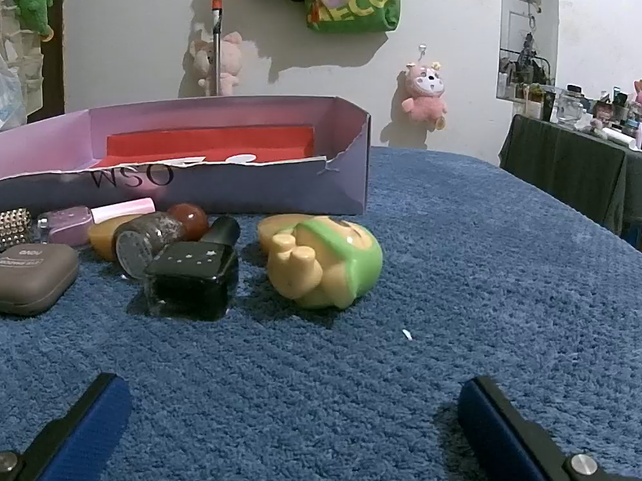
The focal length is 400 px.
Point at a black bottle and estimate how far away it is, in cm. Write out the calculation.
Location: (191, 281)
Edge pixels: (148, 266), (238, 268)
Apparent span = √((238 - 148)² + (268 - 266)²) = 90 px
Real span ≈ 3.6 cm
Distance from the camera = focal length · real span / apparent span = 400 · 3.6 / 90 = 16.0 cm
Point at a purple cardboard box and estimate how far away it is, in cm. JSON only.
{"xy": [37, 164], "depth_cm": 33.1}
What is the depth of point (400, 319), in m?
0.154
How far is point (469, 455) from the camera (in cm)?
9.4
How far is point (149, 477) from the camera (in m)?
0.087
